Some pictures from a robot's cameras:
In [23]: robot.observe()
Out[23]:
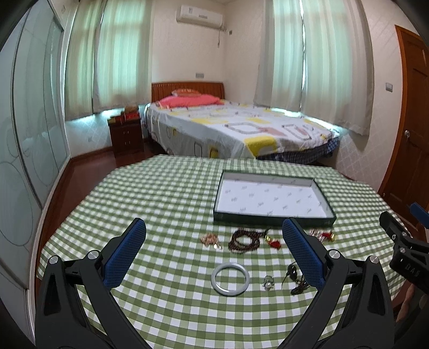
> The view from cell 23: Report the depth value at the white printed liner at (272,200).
46.3 centimetres.
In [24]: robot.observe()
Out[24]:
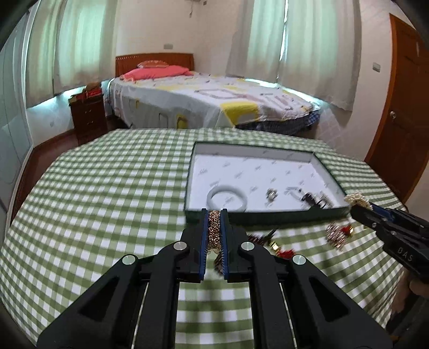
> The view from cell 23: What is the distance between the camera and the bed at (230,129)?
92.2 centimetres.
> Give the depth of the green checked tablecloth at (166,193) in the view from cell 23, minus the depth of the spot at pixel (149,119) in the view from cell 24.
-47.7 centimetres.
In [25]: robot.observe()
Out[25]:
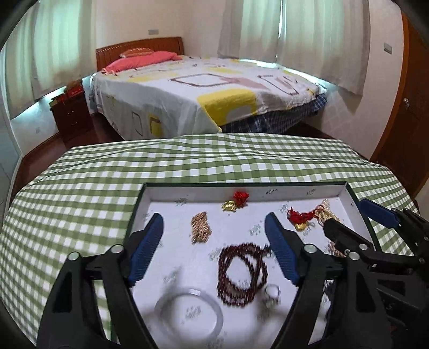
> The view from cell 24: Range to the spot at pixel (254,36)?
143.1 centimetres.
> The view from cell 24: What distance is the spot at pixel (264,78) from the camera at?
164.1 centimetres.
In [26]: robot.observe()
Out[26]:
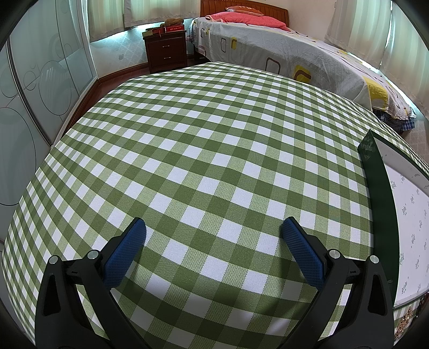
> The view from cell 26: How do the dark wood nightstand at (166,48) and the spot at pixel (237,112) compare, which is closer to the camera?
The spot at pixel (237,112).
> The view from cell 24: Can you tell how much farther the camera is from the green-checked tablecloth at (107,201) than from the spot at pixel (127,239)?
5.0 centimetres.
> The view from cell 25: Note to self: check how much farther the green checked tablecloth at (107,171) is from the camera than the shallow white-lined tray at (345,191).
4.6 centimetres.
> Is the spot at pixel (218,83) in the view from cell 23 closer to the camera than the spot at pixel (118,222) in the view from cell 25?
No.
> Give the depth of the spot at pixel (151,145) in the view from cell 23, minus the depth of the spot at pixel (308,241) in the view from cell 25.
214.1 centimetres.
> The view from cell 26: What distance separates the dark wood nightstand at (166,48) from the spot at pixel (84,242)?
195.4 centimetres.
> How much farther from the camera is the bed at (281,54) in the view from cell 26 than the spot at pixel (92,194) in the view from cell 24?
23.0 centimetres.
